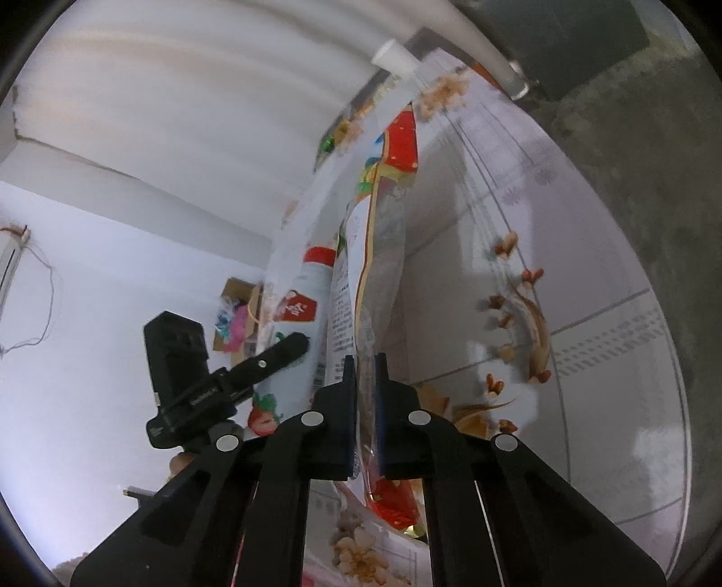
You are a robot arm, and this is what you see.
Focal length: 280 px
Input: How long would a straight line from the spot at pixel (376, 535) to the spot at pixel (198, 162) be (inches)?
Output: ~46.4 inches
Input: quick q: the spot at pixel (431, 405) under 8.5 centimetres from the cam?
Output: no
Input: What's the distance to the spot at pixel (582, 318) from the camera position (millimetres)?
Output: It's 87 millimetres away.
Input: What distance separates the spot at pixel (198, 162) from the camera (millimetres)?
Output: 839 millimetres.
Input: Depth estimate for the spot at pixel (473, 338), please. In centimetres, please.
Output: 13.0 centimetres, roughly.
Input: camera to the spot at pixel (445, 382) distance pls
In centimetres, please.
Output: The camera is 13.5 centimetres from the spot at pixel (445, 382).
